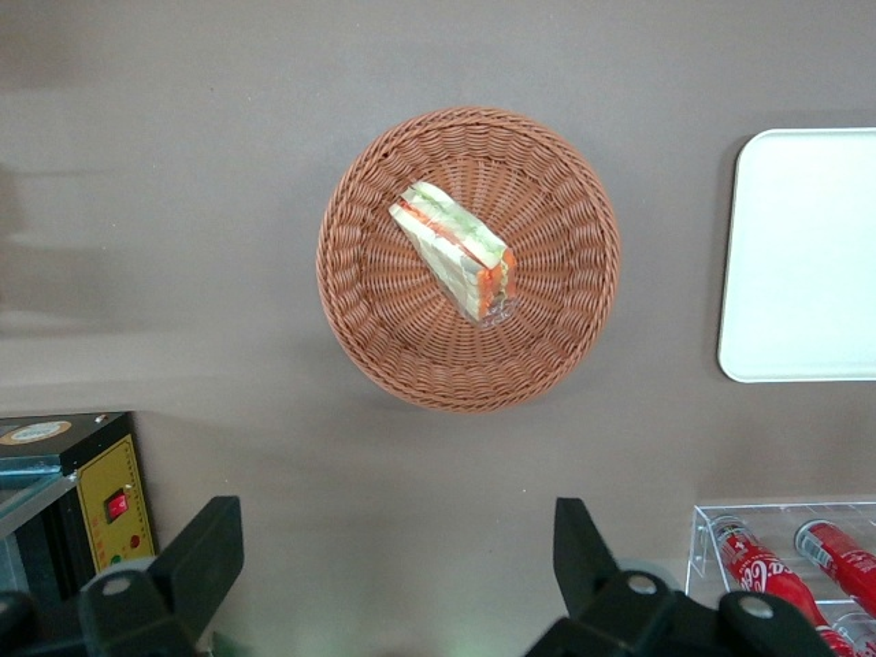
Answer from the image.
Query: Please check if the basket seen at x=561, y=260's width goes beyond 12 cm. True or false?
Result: True.
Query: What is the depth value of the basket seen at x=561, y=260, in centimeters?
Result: Approx. 55.4 cm.
